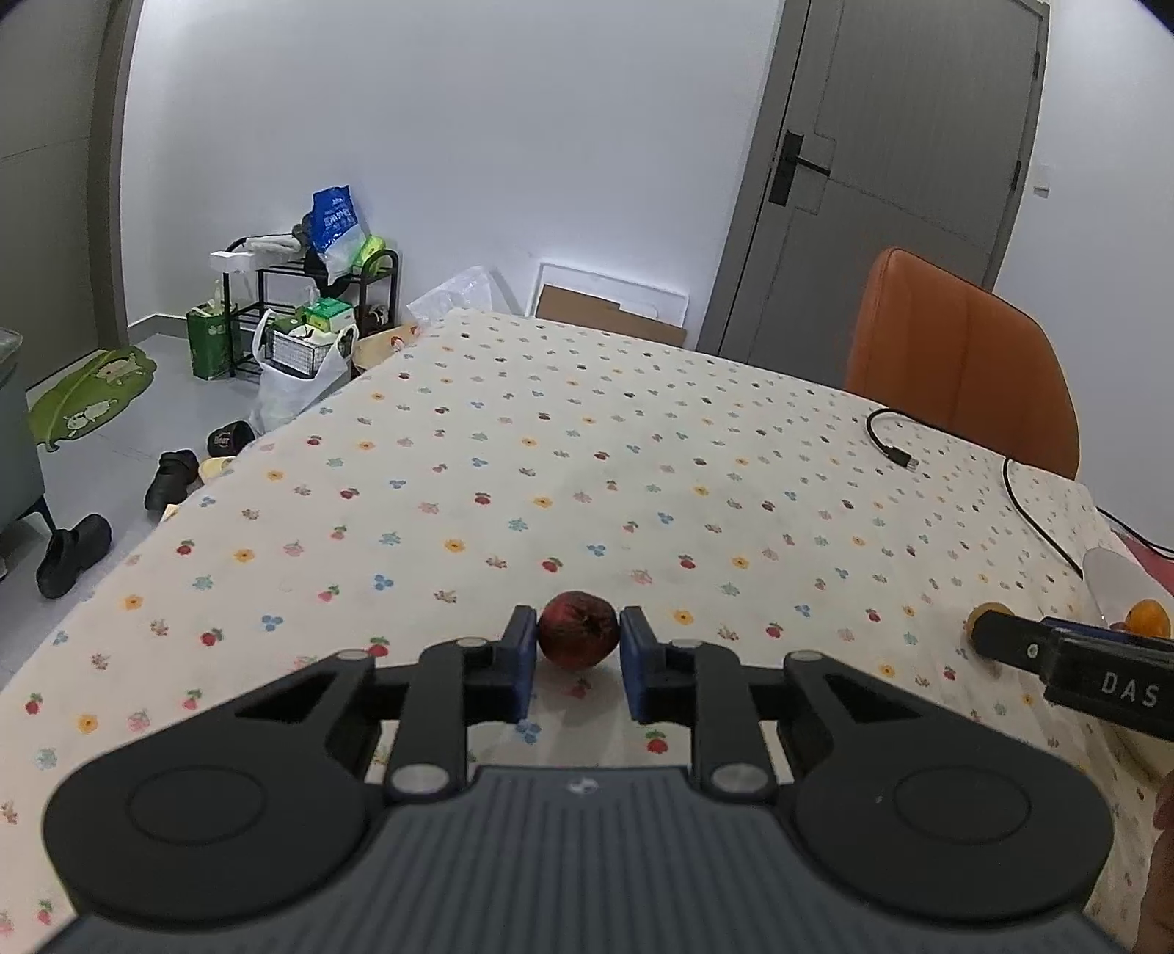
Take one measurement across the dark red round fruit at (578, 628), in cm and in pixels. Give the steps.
Actual size ≈ 2.3 cm
Edges: (578, 591), (578, 671)
Size in the image = 671 - 591 = 80 px
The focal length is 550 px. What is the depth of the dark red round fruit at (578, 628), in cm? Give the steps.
Depth = focal length · actual size / size in the image = 550 · 2.3 / 80 = 15.8 cm
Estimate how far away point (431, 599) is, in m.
0.179
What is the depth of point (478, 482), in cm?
24.0
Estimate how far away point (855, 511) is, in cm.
28.3
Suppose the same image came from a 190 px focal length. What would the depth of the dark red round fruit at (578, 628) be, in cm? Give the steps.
Depth = focal length · actual size / size in the image = 190 · 2.3 / 80 = 5.5 cm
